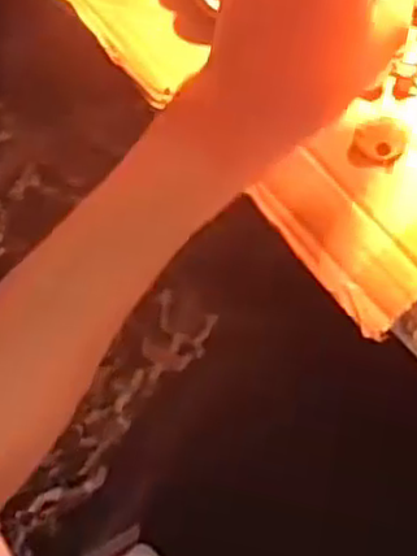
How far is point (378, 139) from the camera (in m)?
0.387
